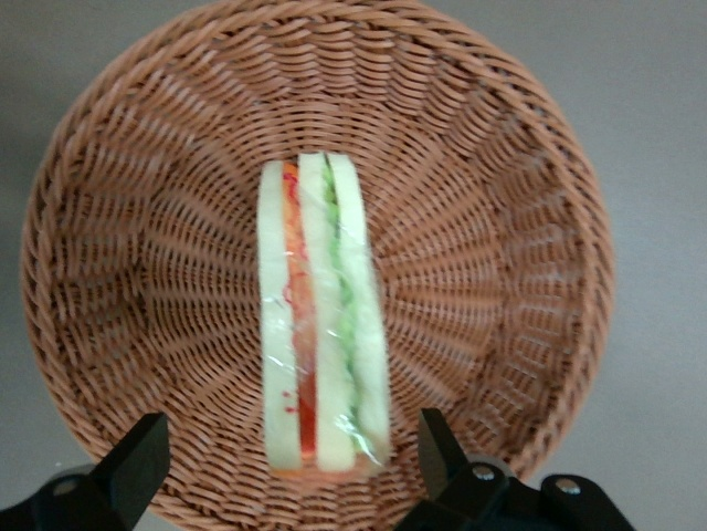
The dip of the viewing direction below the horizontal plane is 81 degrees.
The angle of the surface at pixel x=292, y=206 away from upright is 47 degrees.
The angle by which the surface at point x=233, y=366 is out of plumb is 89 degrees.
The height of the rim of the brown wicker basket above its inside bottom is 4.7 cm.
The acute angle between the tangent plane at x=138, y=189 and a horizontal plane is 55 degrees.
